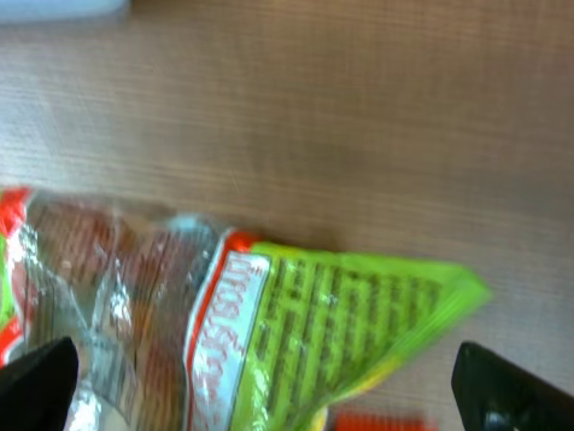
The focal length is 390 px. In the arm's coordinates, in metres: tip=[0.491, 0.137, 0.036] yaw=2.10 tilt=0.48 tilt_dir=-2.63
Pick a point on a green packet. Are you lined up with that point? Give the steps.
Green packet: pixel (235, 330)
Where the gripper would land: (264, 322)
Error right in the image ≈ -0.010 m
Error up in the image ≈ -0.003 m
Image right, in the arm's axes = (cos(yaw), sin(yaw)) = (cos(2.10), sin(2.10)) = (-0.505, 0.863)
Image up, in the arm's axes = (-sin(yaw), cos(yaw)) = (-0.863, -0.505)
Move = error right × image right + error up × image up = -0.010 × (-0.505, 0.863) + (-0.003) × (-0.863, -0.505) = (0.008, -0.007) m
New position = tip + move = (0.491, 0.137) + (0.008, -0.007) = (0.499, 0.130) m
Length of the move = √(0.008² + (-0.007)²) = 0.011 m
Lined up (within 0.02 m)? 0.011 < 0.02, so yes
